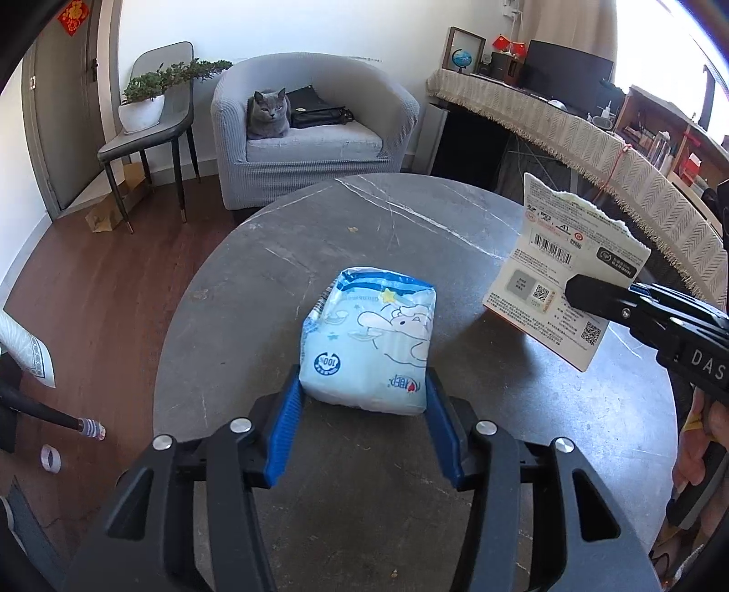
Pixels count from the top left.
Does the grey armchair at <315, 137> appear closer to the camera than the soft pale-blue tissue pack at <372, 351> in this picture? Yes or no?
no
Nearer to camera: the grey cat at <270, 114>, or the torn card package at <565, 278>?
torn card package
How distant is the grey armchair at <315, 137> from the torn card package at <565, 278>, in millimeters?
916
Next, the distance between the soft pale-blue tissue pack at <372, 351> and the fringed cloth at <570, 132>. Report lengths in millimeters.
1016
